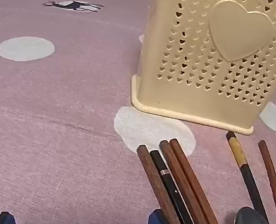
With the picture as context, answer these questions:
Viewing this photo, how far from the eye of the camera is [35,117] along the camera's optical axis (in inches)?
7.95

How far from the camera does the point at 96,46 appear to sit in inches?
12.87

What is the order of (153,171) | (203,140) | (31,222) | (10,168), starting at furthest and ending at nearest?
(203,140)
(153,171)
(10,168)
(31,222)

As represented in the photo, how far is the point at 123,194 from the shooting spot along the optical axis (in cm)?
16.7

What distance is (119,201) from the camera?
0.531 feet

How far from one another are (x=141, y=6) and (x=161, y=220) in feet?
1.662

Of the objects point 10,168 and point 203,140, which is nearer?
point 10,168

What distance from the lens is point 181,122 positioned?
0.244 meters

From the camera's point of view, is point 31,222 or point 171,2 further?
point 171,2

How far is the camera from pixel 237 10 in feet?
0.585

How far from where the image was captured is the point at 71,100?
0.752 ft

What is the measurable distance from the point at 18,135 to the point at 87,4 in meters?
0.365

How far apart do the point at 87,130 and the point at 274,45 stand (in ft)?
0.568

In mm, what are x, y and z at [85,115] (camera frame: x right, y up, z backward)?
(-44, -2, -218)

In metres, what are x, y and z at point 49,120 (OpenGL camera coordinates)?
(-0.070, -0.006, -0.203)

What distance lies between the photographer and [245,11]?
0.178 metres

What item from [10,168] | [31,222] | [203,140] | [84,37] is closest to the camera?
[31,222]

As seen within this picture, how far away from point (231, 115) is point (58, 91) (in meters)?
0.166

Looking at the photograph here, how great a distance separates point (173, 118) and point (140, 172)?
7.6cm

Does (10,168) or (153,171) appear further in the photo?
(153,171)

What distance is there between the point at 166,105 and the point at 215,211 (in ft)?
0.342

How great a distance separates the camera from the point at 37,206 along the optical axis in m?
0.143

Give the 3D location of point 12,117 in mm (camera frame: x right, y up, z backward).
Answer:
(-101, -3, -195)
